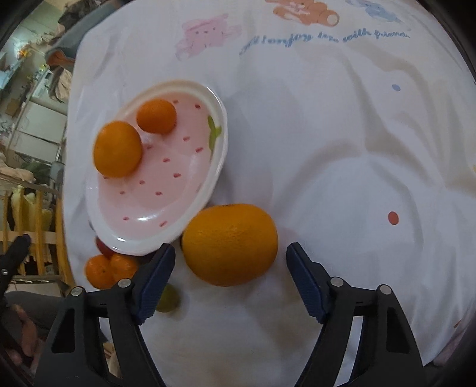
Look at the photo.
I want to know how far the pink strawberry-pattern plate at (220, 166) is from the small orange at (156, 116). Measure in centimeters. about 9.3 cm
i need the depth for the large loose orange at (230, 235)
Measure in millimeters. about 99 mm
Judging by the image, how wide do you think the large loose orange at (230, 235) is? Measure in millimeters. about 61 mm
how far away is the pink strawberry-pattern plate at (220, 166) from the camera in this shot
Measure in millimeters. about 133 mm
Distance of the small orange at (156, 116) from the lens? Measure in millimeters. about 160 mm
